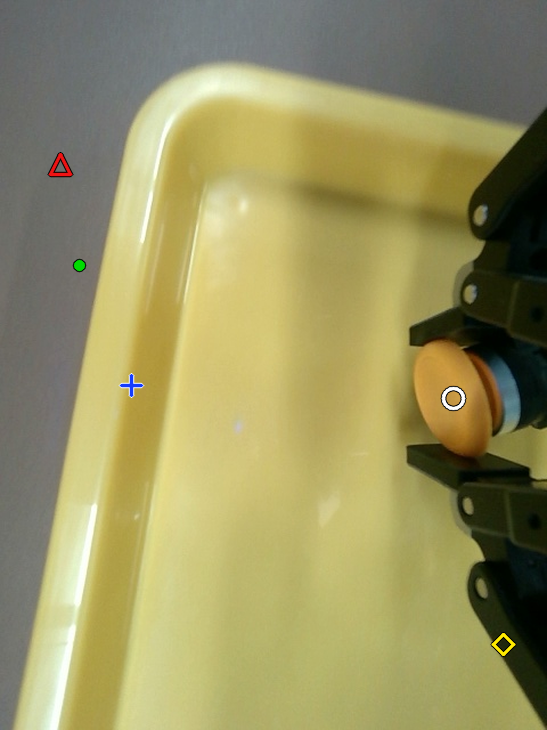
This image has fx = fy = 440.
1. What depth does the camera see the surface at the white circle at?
5.0 in
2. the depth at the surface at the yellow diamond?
4.0 in
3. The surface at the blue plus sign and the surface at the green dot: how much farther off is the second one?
0.9 in
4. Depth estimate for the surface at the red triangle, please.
6.6 in
